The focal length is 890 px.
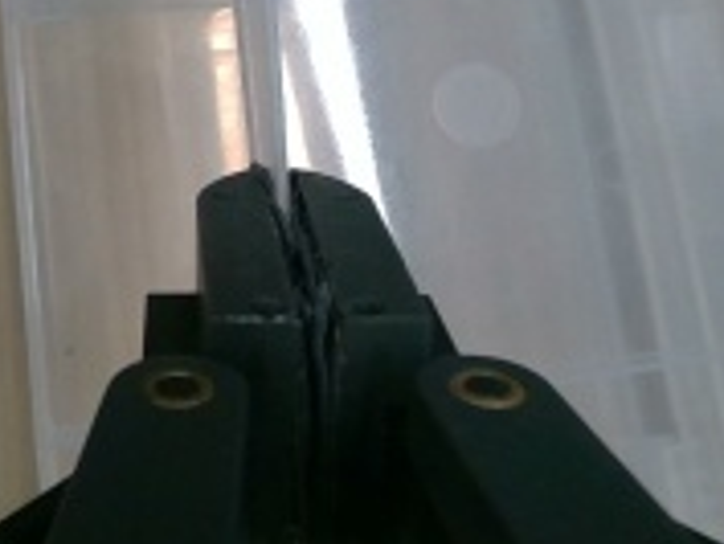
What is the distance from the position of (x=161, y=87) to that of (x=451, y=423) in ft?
0.82

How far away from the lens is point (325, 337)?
0.08 meters

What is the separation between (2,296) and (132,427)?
0.23 m

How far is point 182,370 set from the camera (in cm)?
7.4

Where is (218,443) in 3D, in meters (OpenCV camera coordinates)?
(-0.011, 0.013, 0.066)

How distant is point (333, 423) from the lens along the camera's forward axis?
8.2 cm

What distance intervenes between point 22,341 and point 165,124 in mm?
87

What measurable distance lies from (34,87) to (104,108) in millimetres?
25

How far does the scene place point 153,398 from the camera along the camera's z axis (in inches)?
2.75

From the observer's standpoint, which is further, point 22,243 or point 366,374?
point 22,243

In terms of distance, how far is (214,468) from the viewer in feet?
0.21

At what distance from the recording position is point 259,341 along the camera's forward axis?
0.263 feet

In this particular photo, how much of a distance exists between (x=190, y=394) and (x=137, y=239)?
0.23 meters

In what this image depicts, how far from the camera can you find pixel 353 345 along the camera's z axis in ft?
0.26

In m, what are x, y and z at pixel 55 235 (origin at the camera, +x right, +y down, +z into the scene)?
(-0.101, -0.012, 0.283)

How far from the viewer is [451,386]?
0.251 feet

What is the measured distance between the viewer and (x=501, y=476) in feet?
0.22

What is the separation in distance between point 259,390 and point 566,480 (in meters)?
0.03

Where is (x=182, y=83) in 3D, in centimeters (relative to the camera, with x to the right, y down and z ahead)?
(-6.2, -6.5, 30.1)
